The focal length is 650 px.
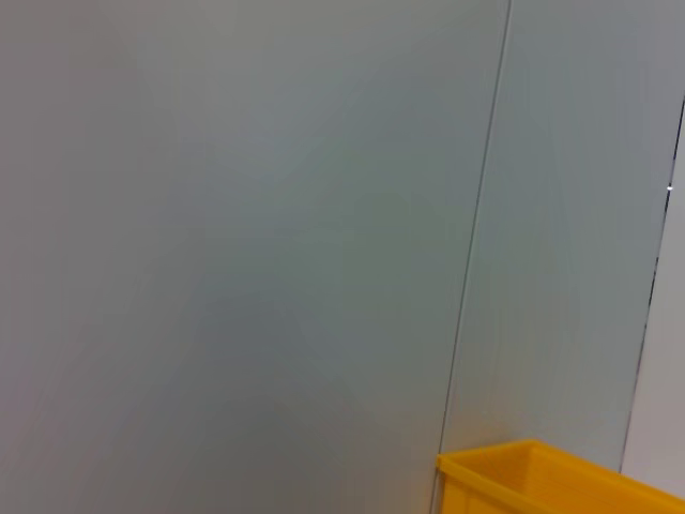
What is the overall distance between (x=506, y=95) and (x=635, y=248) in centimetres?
32.5

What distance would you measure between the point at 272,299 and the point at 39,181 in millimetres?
150

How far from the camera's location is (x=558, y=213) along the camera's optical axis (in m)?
0.618

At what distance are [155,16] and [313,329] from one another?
0.207 m

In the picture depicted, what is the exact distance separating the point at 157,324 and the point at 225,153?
10.1 cm

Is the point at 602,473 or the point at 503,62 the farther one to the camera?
the point at 602,473

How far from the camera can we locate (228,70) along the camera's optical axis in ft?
1.163

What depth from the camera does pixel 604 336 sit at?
2.416ft

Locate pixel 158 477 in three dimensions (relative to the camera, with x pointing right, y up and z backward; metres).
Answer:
(-0.098, -0.121, -0.366)

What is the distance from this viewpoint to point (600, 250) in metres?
0.693

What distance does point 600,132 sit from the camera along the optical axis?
65.0cm

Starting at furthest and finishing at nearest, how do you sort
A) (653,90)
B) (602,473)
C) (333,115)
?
(653,90) > (602,473) > (333,115)

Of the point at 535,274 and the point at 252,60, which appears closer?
the point at 252,60

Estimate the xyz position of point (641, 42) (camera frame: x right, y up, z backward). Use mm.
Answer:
(316, 225, -679)

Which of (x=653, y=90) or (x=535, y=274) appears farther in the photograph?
(x=653, y=90)

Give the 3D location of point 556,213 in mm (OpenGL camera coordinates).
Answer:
(207, 44, -615)

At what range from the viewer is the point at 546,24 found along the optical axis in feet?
1.811

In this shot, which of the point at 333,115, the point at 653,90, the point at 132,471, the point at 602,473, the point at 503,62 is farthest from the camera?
the point at 653,90

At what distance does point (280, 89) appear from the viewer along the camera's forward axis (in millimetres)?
379

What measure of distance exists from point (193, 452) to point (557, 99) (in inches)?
16.90

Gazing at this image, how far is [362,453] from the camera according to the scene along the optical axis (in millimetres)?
478

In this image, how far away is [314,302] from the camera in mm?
422

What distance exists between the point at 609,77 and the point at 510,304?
253mm
